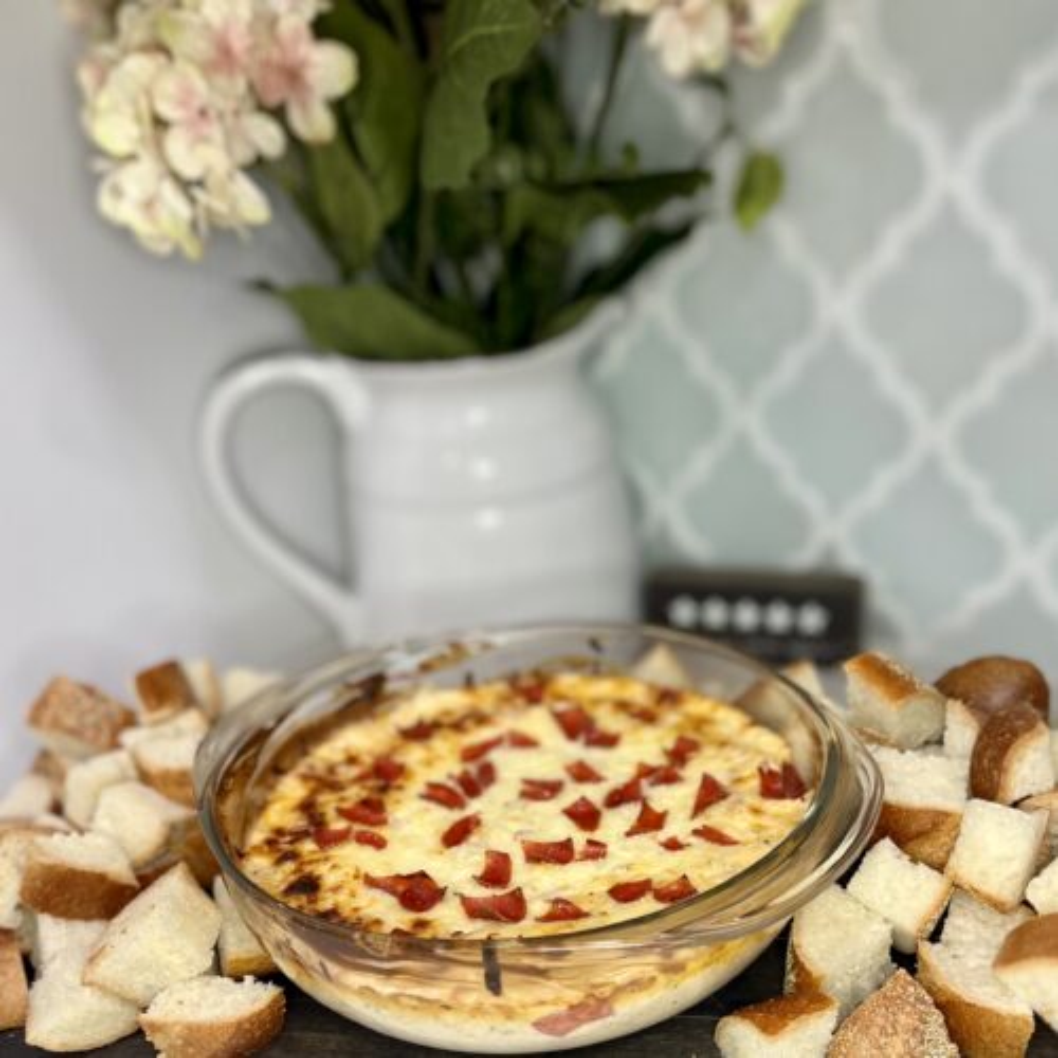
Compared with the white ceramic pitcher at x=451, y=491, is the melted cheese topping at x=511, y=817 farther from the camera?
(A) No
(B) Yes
A
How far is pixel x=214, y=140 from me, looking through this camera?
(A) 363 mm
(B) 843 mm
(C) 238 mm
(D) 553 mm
B
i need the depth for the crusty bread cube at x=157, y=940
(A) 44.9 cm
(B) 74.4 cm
B
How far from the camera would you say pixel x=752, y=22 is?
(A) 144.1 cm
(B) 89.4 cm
B
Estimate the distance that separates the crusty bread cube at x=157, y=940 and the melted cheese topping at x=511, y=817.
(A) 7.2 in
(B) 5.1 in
B
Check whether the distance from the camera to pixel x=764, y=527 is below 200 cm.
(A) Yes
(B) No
A
